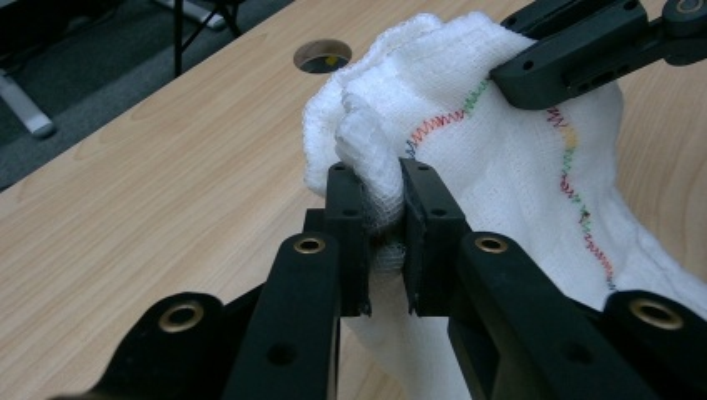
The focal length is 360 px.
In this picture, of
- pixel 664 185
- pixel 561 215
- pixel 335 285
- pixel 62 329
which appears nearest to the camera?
pixel 335 285

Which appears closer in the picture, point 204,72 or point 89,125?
point 204,72

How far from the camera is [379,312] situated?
95 millimetres

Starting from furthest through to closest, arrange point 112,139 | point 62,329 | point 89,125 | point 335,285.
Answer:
point 89,125 > point 112,139 > point 62,329 > point 335,285

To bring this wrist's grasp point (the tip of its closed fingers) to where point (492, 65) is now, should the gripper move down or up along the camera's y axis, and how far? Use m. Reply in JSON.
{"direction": "up", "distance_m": 0.039}

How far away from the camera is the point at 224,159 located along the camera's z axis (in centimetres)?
24.7

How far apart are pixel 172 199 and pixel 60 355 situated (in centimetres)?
9.8

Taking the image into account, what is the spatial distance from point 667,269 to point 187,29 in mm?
1738

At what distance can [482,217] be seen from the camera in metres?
0.114

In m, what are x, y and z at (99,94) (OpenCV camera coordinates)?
(-0.963, -0.402, 1.358)

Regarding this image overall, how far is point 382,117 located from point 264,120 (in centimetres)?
18.0

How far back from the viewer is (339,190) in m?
0.084

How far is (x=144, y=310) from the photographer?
0.189 metres

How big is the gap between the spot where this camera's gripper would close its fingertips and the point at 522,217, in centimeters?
5.9

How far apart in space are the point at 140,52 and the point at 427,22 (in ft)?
5.727

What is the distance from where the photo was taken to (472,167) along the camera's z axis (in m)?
0.113

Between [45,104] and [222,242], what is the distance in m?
1.606

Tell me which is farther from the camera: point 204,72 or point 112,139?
point 204,72

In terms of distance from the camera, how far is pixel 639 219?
0.663ft

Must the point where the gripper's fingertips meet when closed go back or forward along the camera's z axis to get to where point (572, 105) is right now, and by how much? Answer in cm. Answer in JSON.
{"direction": "forward", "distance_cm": 2.6}

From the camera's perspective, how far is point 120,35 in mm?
1587

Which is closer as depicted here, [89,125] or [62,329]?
[62,329]

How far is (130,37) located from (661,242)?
6.347ft

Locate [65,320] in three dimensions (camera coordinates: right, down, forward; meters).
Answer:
(-0.151, 0.063, 0.188)

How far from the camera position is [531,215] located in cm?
13.1

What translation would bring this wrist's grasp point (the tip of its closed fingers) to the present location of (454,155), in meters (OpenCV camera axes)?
(0.026, -0.009, 0.003)

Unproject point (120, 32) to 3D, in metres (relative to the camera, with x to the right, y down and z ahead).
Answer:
(-1.038, -0.749, 1.599)
